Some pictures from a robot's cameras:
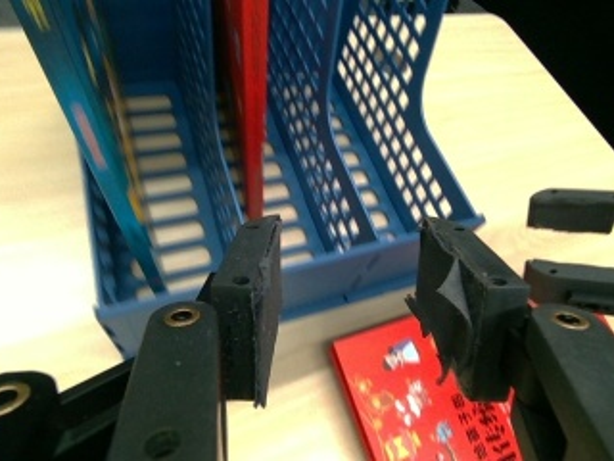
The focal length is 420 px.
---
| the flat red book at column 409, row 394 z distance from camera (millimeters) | 286 |
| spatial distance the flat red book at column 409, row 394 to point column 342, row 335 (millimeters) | 67 |
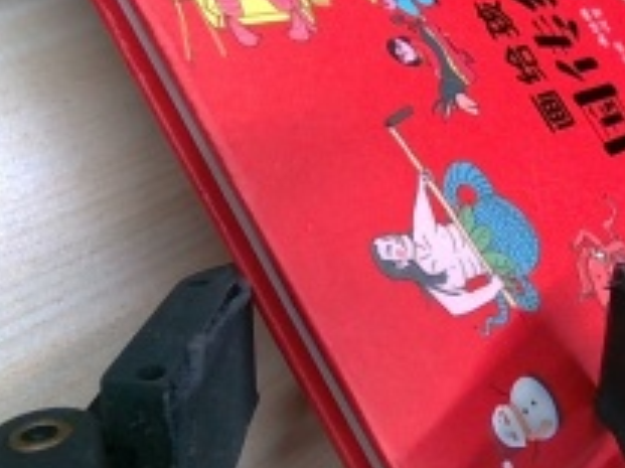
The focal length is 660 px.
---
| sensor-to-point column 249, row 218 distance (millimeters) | 94 |
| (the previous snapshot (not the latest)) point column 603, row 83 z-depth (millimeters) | 1118 |
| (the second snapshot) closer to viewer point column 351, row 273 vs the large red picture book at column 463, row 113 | point column 351, row 273 |
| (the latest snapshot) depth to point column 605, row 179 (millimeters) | 138 |
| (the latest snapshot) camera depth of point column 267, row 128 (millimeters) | 100 |
